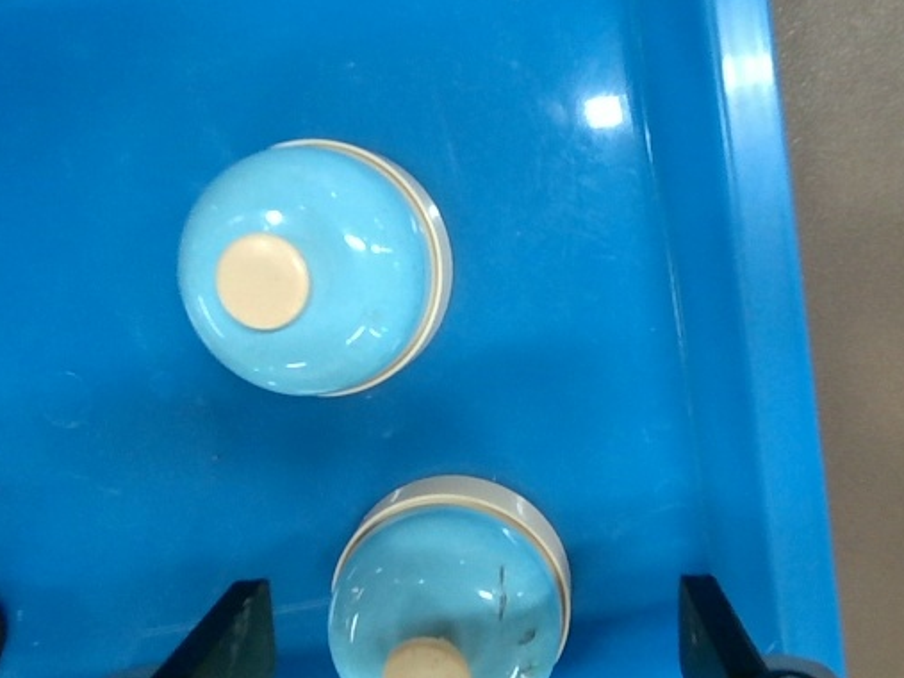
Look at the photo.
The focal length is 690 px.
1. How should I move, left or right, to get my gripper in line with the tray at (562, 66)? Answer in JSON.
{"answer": "right"}
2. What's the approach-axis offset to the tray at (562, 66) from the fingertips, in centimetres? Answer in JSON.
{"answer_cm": 2}
